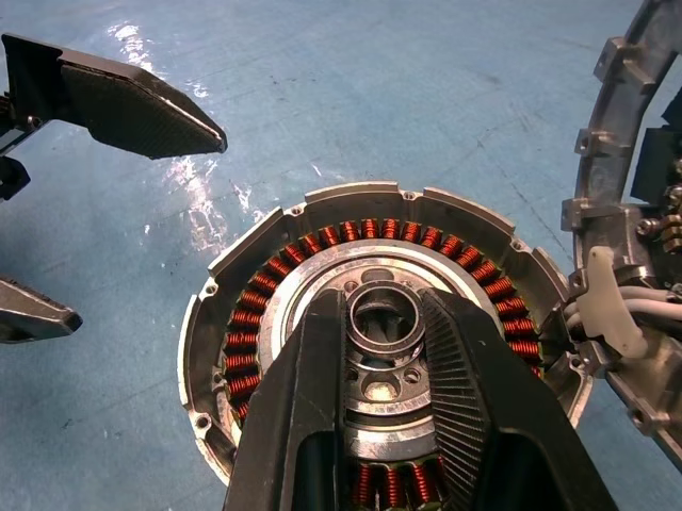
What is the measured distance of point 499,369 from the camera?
0.224 ft

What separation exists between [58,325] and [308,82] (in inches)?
7.67

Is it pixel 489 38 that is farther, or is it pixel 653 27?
pixel 489 38

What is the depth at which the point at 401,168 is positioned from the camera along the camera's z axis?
0.631 ft

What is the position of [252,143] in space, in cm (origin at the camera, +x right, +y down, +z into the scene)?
(-4.2, -5.7, 21.0)

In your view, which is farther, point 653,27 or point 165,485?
point 165,485

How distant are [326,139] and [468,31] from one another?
0.137 m

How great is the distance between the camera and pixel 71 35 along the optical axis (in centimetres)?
29.7

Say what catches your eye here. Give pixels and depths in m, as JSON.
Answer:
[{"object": "silver hub", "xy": [382, 320], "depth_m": 0.113}]

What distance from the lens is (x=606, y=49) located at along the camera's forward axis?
0.294 ft

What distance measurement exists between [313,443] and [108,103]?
118mm

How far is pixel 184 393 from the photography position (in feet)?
0.329

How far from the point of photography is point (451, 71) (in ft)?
0.781

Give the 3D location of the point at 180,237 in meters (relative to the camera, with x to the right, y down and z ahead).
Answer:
(-0.064, -0.008, 0.175)

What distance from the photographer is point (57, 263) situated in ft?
0.561

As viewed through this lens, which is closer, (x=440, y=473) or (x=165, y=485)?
(x=440, y=473)

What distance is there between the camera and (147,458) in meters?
0.121

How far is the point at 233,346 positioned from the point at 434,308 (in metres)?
0.054
